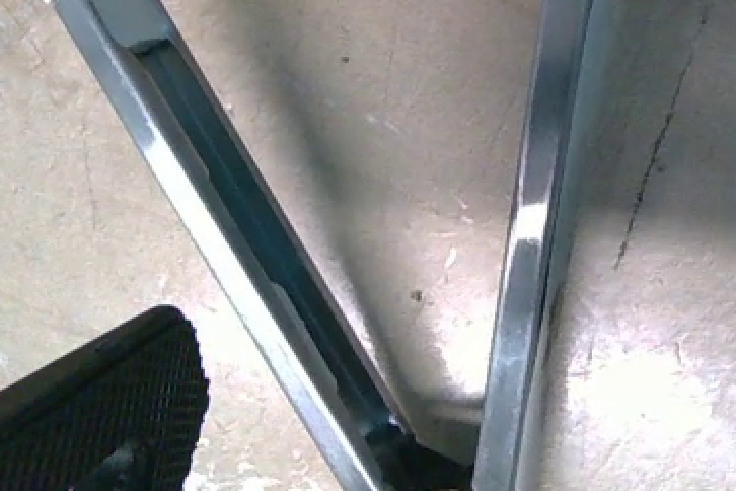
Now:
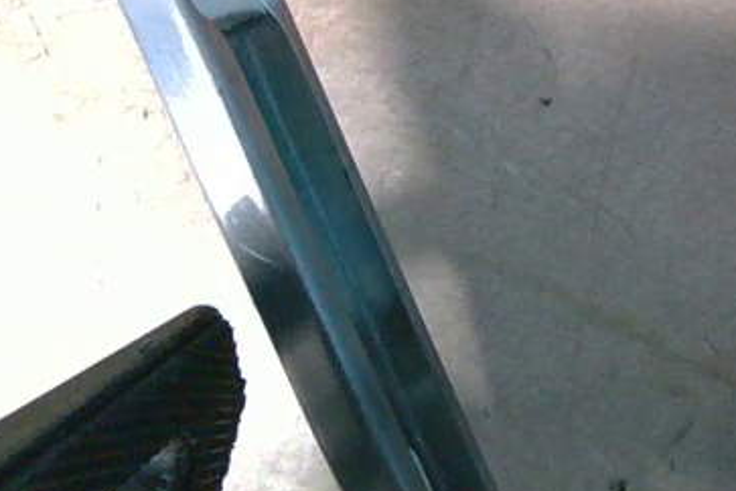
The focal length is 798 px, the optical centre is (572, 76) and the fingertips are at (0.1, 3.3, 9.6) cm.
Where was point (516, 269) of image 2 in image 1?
[340, 165]
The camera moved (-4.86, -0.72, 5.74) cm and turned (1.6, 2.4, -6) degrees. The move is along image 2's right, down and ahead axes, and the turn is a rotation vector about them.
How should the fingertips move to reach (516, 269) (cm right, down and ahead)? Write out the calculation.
Same point in image 1: (340, 165)
Lens distortion: small
Without the rotation = (340, 165) rotated by (-1.6, -2.4, 6) degrees = (293, 162)
Disparity in x = 293 - 516 = -223 px
Pixels from centre = 293 - 572 = -279 px
Depth = (focal length * move right - pixels from centre * move ahead) / disparity = (798 * (-4.86) - (-279) * 5.74) / (-223) = (-3878.28 - (-1601.46)) / (-223) = -2276.82 / (-223) = 10.2 cm
Right of the camera = (x - centre x) * depth / focal length = (516 - 572) * 10.2 / 798 = -0.7 cm
Down from the camera = (y - centre y) * depth / focal length = (269 - 76) * 10.2 / 798 = 2.5 cm
From the fingertips = (right, down, depth) - fingertips = (-0.7, 2.5, 10.2) - (0.1, 3.3, 9.6) = (-0.8, -0.8, 0.6) cm
Would closing now pinch that exact spot? maybe
